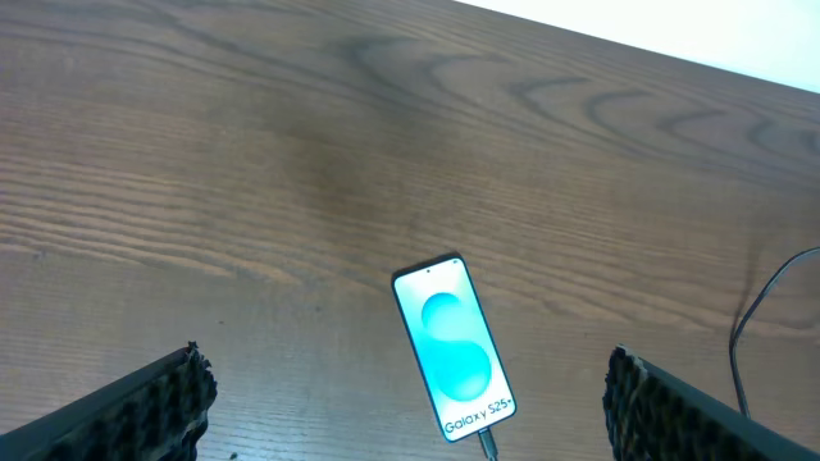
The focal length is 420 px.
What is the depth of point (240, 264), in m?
0.376
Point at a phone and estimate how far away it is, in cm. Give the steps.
Pixel: (433, 290)
Edge pixels: (423, 261), (482, 428)
Size in pixels = sqrt((482 - 423)^2 + (428 - 261)^2) = 177 px
Actual size: about 16.4 cm
Depth = focal length * actual size / size in pixels = 420 * 16.4 / 177 = 38.9 cm
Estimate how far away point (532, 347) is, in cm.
41.6
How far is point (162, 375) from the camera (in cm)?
7.8
